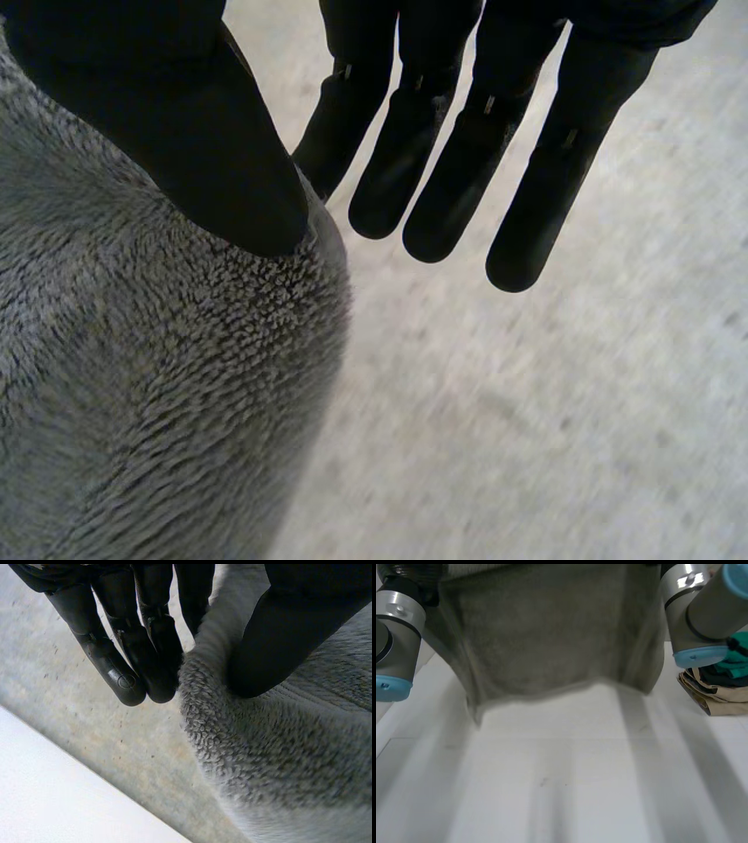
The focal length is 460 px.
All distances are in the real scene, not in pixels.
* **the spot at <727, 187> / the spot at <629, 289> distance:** 23 cm
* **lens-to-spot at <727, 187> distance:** 61 cm
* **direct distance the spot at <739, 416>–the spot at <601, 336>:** 17 cm
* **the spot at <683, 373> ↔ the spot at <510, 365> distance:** 20 cm
